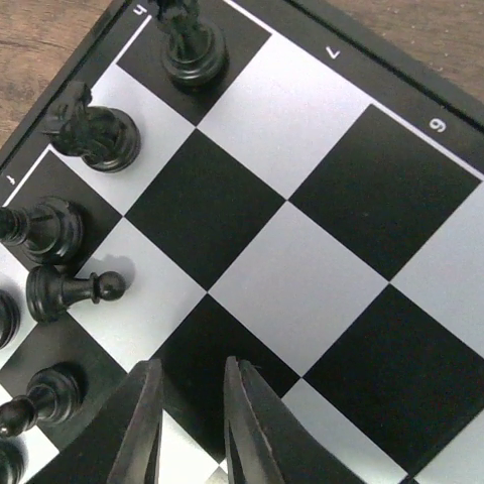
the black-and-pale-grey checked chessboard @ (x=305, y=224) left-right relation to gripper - right
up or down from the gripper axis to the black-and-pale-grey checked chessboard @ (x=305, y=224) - up
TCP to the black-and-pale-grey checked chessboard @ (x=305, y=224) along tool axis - 2.1 cm
